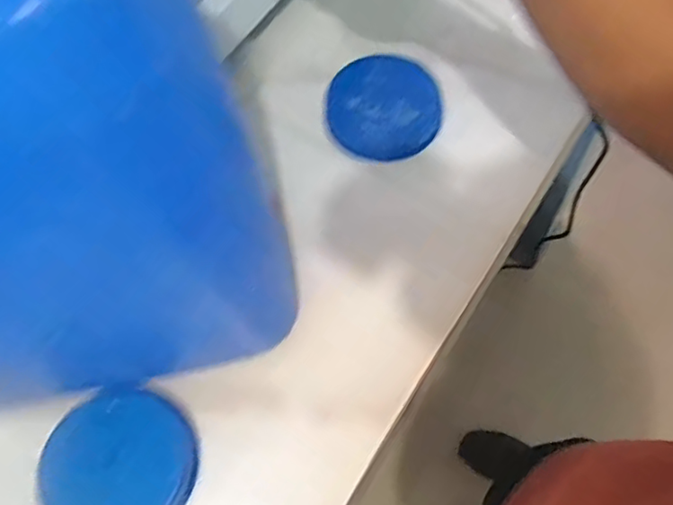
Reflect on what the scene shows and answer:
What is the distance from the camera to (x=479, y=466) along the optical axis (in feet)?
4.258

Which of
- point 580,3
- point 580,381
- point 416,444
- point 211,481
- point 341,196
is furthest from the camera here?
point 416,444

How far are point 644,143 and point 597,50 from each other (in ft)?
0.218

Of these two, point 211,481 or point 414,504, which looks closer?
point 211,481

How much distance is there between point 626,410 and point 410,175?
3.316 feet

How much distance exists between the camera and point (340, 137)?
629mm

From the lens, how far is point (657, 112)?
353 mm

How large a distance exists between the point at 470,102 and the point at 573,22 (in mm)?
254

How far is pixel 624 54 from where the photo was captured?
13.74 inches

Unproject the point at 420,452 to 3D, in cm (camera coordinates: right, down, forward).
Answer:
(21.3, 50.8, 152.3)

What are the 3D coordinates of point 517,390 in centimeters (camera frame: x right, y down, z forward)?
(42.7, 32.6, 139.9)

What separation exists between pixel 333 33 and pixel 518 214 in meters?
0.300

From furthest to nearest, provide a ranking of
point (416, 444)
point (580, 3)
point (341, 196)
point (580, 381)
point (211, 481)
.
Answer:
point (416, 444), point (580, 381), point (341, 196), point (211, 481), point (580, 3)

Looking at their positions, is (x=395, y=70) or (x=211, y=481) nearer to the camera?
(x=211, y=481)

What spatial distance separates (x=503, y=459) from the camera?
4.187 feet

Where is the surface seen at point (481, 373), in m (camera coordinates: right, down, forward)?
(0.346, 0.289, 1.423)

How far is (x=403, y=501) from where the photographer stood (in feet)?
5.119

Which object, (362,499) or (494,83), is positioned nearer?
(494,83)

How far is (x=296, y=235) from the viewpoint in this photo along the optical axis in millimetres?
608

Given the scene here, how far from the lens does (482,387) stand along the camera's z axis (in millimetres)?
1432

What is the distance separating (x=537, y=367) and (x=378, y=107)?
0.947 metres

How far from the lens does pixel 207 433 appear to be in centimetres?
54.2

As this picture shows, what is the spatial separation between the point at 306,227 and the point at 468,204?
0.162 m
